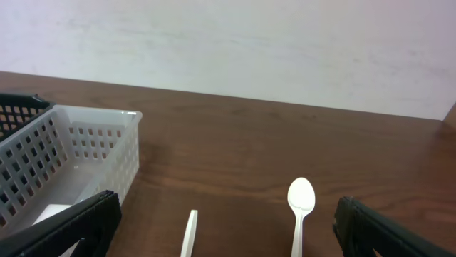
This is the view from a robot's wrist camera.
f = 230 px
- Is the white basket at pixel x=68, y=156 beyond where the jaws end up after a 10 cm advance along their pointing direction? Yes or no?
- yes
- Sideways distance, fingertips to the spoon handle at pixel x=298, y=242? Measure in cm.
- Around 8.5 cm to the right.
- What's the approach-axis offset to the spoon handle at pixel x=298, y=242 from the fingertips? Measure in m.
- About 0.120 m, forward only.
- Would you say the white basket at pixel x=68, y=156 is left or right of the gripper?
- Left, judging by the image.
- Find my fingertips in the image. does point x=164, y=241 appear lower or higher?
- In the image, point x=164, y=241 appears lower than the fingertips.
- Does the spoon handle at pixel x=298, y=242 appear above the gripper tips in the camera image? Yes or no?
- No.
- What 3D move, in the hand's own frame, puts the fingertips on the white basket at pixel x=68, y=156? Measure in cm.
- Move 23.6 cm to the left, 11.0 cm down and 22.0 cm forward.
